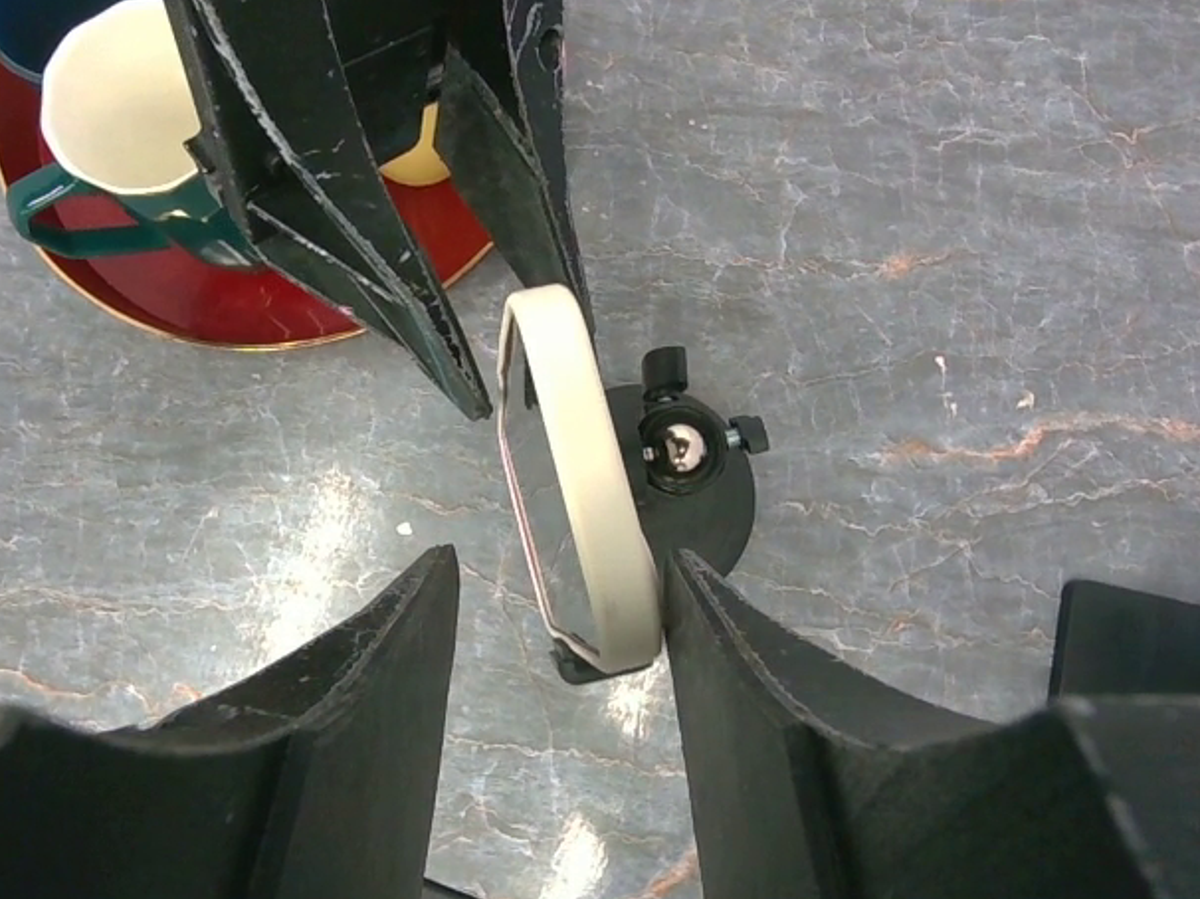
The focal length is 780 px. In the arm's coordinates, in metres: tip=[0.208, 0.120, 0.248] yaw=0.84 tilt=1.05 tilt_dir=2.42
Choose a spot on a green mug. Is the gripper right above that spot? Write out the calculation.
Green mug: pixel (119, 111)
Where the gripper would land: (560, 563)
Gap right in the picture ≈ -0.176 m
Gap up in the picture ≈ 0.181 m
Picture right, in the arm's axes = (cos(yaw), sin(yaw)) = (cos(0.84), sin(0.84)) = (0.667, 0.745)
Picture up, in the arm's axes = (-sin(yaw), cos(yaw)) = (-0.745, 0.667)
Move = gap right × picture right + gap up × picture up = -0.176 × (0.667, 0.745) + 0.181 × (-0.745, 0.667) = (-0.252, -0.010) m
Goal = tip + move = (0.208, 0.120) + (-0.252, -0.010) = (-0.044, 0.110) m
Length of the move = √((-0.252)² + (-0.010)²) = 0.252 m
Lined up (within 0.02 m)? 0.252 ≥ 0.02, so no
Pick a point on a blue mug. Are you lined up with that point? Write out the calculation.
Blue mug: pixel (26, 16)
Where the gripper would land: (560, 563)
Gap right in the picture ≈ -0.249 m
Gap up in the picture ≈ 0.256 m
Picture right, in the arm's axes = (cos(yaw), sin(yaw)) = (cos(0.84), sin(0.84)) = (0.667, 0.745)
Picture up, in the arm's axes = (-sin(yaw), cos(yaw)) = (-0.745, 0.667)
Move = gap right × picture right + gap up × picture up = -0.249 × (0.667, 0.745) + 0.256 × (-0.745, 0.667) = (-0.357, -0.015) m
Goal = tip + move = (0.208, 0.120) + (-0.357, -0.015) = (-0.149, 0.105) m
Length of the move = √((-0.357)² + (-0.015)²) = 0.357 m
Lined up (within 0.02 m)? 0.357 ≥ 0.02, so no
